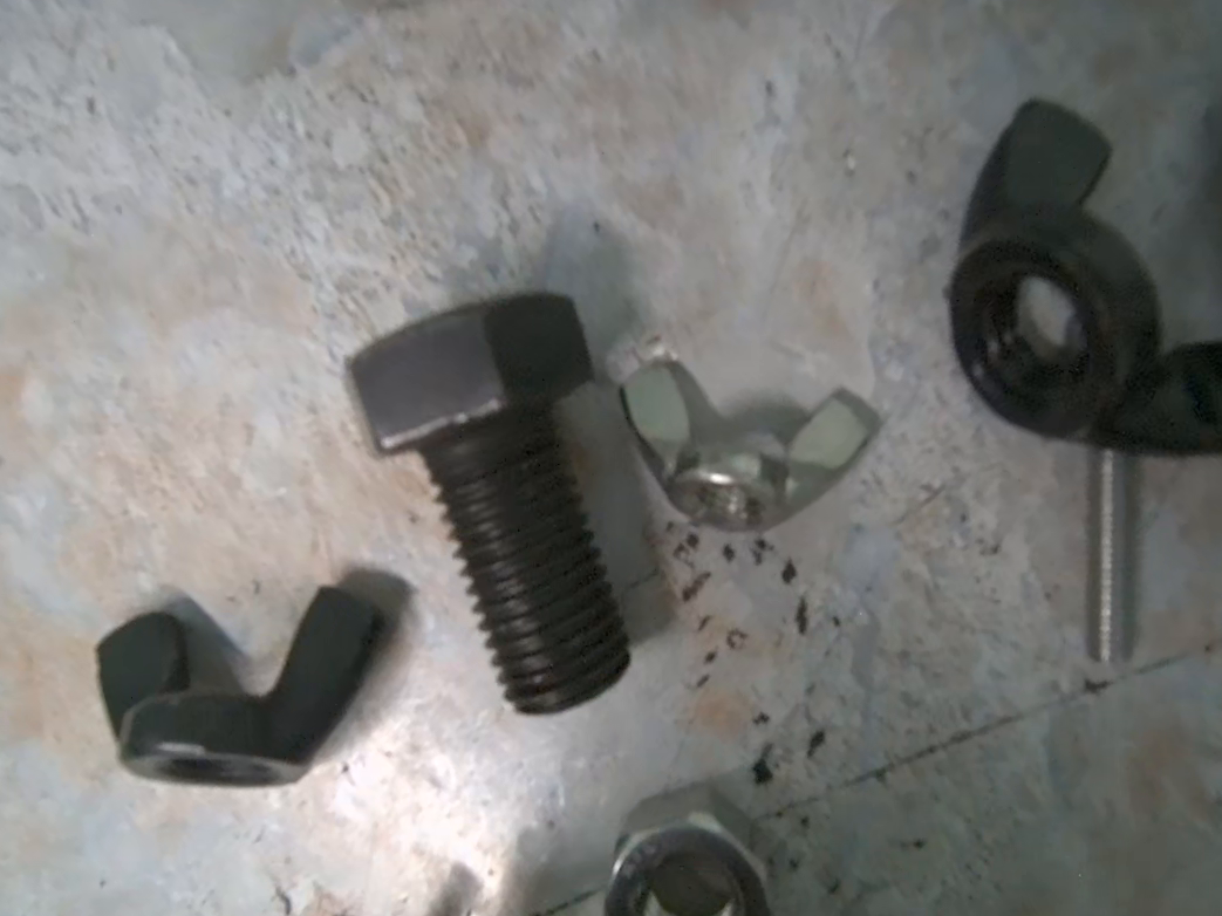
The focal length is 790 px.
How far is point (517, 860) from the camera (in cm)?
10.1
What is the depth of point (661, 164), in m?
0.093
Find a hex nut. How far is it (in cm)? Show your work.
Position in the image: (683, 900)
Endpoints: (604, 911), (764, 871)
Span in the image = sqrt((764 - 604)^2 + (911 - 871)^2) = 165 px
Physical span: about 1.9 cm
Distance from the camera = focal length * physical span / span in the image = 790 * 1.9 / 165 = 9.1 cm
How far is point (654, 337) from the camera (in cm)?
9.4
